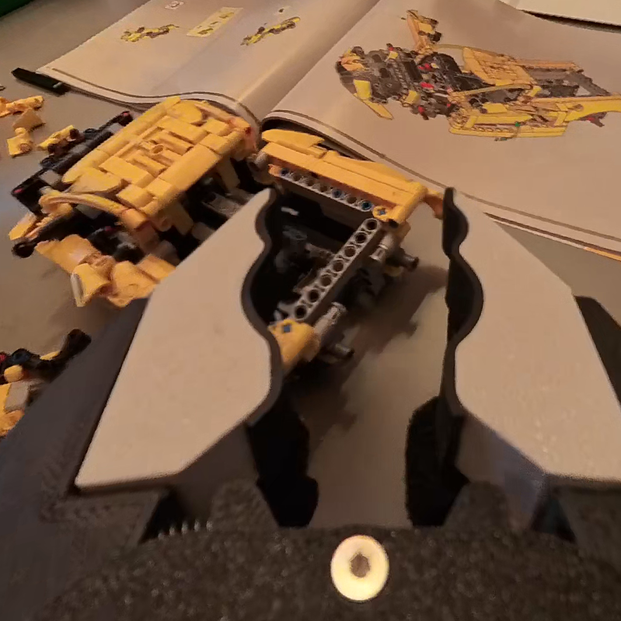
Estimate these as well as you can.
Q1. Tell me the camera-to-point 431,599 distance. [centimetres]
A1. Roughly 5.1 cm.

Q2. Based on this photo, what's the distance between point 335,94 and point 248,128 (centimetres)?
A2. Roughly 8.2 cm.

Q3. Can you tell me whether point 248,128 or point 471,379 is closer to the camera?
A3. Point 471,379.

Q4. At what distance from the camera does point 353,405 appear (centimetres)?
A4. Roughly 20.2 cm.

